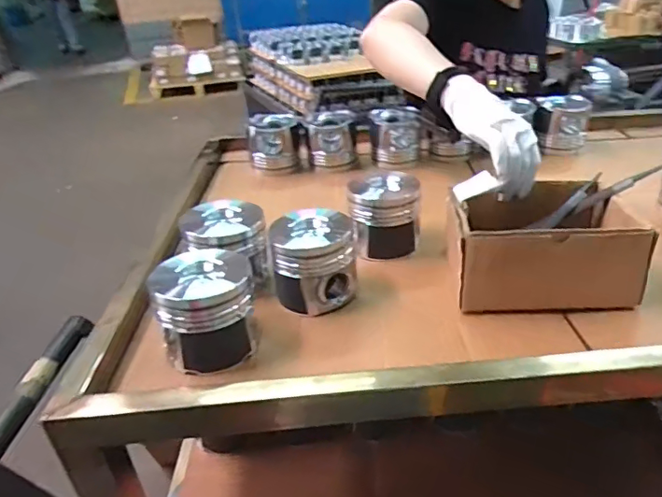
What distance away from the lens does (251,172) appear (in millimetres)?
1027

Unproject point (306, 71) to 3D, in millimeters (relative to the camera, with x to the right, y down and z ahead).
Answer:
(-122, -909, 2776)

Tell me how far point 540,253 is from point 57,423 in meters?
0.469

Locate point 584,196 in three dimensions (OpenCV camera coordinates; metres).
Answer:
(0.304, -0.062, 0.620)

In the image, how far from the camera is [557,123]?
0.938 m

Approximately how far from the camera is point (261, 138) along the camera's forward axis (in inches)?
37.78

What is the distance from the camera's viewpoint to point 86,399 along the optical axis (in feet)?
1.586

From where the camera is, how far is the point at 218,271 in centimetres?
53.7

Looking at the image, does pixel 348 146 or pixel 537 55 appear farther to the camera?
pixel 537 55

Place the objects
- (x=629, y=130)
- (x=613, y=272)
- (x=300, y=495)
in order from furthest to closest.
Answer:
1. (x=629, y=130)
2. (x=300, y=495)
3. (x=613, y=272)

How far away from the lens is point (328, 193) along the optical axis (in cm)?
94.5

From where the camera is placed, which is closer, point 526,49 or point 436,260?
point 436,260

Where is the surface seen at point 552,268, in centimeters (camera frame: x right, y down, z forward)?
(23.3, 2.1, 54.8)

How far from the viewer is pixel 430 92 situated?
2.351 feet

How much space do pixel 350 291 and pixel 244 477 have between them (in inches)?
10.70

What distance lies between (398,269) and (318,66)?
2393 mm

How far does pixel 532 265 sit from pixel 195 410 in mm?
360

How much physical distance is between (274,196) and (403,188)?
35.7cm

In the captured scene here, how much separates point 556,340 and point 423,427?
0.811 feet

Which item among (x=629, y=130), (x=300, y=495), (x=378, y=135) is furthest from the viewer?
(x=629, y=130)

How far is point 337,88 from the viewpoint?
2747mm

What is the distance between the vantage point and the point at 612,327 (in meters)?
0.543

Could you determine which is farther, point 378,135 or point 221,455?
point 378,135
